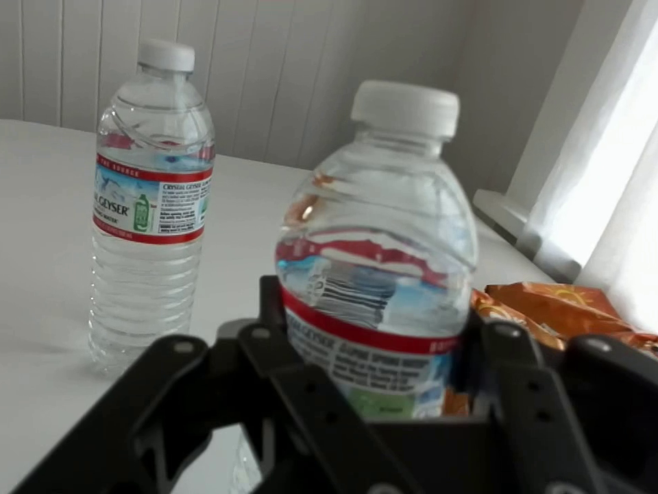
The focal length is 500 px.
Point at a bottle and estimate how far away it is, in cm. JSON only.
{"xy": [154, 160], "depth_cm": 24.6}
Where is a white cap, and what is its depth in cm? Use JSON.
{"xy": [398, 107], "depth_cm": 12.6}
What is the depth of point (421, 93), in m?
0.12
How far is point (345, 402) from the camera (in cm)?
9.3
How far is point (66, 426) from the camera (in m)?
0.27
